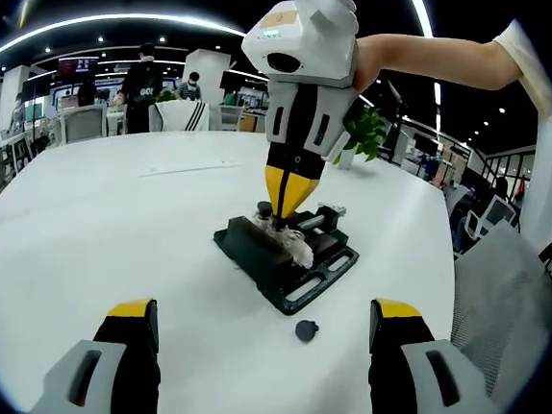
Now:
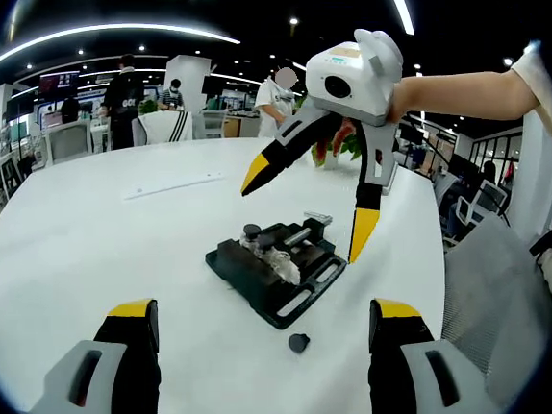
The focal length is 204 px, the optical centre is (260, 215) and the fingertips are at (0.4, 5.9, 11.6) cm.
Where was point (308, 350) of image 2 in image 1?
[316, 338]
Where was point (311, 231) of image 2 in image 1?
[324, 219]
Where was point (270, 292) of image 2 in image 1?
[280, 274]
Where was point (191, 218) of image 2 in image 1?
[203, 199]
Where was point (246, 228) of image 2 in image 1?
[260, 204]
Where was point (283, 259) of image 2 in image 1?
[296, 239]
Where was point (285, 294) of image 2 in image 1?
[295, 278]
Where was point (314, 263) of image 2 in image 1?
[327, 251]
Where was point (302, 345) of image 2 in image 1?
[310, 333]
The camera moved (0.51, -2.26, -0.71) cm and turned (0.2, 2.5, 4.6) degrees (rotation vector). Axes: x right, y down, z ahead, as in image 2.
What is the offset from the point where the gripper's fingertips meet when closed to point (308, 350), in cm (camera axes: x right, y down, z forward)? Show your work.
In image 1: (316, 338)
Lens distortion: too large to triangulate
Depth by eye ≈ 15.8 cm
Right of the camera ≈ 4.5 cm
Down from the camera ≈ 12.7 cm
Offset = (right, down, depth) - fingertips = (4.5, 12.7, 15.8) - (0.4, 5.9, 11.6) = (4.1, 6.8, 4.2) cm
Would closing now pinch that exact spot? no
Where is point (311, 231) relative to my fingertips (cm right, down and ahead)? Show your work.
In image 1: (324, 219)
Lens distortion: too large to triangulate
Depth by eye ≈ 28.3 cm
Right of the camera = (x - centre x) * depth / focal length = (311 - 260) * 28.3 / 204 = 7.1 cm
Down from the camera = (y - centre y) * depth / focal length = (231 - 215) * 28.3 / 204 = 2.2 cm
Offset = (right, down, depth) - fingertips = (7.1, 2.2, 28.3) - (0.4, 5.9, 11.6) = (6.7, -3.7, 16.7) cm
Would closing now pinch that exact spot? no
